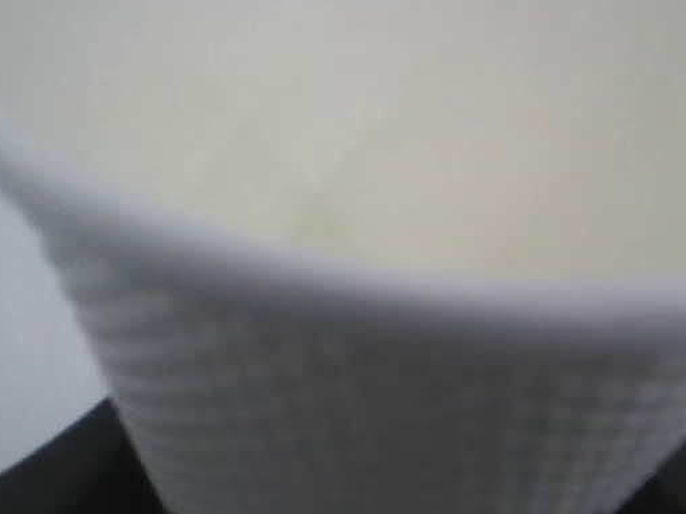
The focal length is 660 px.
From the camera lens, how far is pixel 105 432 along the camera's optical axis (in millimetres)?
83

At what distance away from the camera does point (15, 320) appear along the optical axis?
226 mm

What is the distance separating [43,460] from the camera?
7.8 centimetres

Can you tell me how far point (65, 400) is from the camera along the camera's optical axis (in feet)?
0.65

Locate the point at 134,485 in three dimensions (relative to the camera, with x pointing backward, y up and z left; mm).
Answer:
(-83, -28, 25)

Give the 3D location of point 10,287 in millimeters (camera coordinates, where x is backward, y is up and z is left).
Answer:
(-239, -11, 118)

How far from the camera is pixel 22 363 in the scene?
21.1 centimetres

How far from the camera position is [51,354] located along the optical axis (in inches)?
8.40

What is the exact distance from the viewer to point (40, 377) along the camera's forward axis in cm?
20.6

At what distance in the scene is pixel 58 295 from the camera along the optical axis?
0.23 meters

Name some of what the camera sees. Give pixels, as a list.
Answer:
- cup (369,261)
